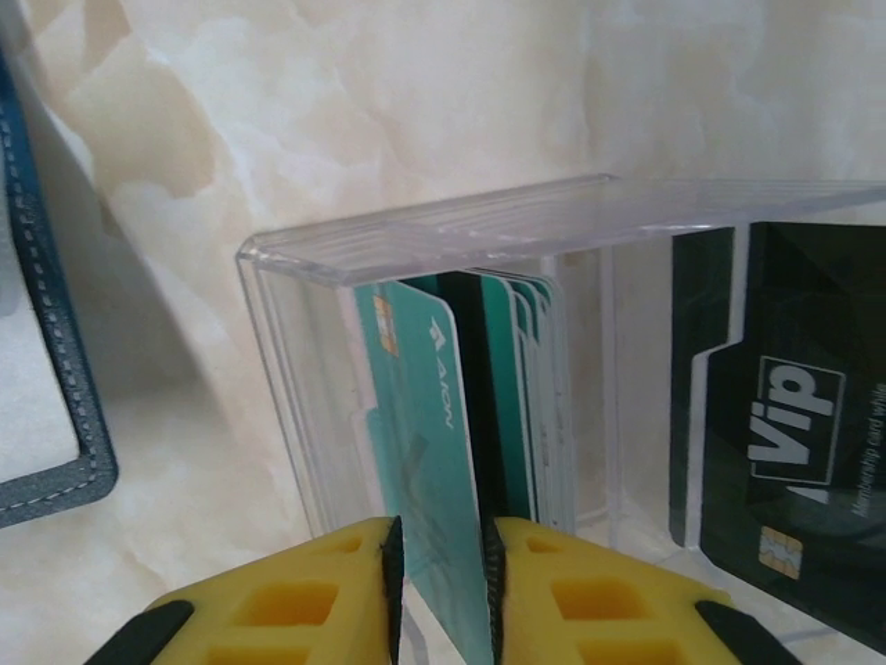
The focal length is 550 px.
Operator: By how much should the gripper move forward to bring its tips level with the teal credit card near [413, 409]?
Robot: around 2.0cm
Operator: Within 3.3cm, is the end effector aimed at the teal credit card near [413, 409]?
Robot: yep
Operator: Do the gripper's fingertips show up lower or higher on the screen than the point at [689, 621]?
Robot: higher
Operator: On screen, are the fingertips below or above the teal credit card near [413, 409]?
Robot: below
